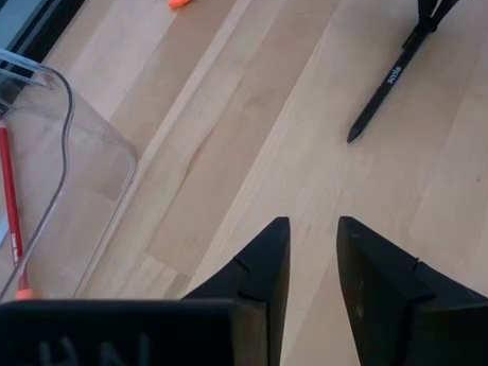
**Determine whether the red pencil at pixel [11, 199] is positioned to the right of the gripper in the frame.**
no

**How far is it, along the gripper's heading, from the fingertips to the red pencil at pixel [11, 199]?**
approximately 177 millimetres

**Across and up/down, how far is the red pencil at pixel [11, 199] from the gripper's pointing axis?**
left 249 millimetres, down 64 millimetres

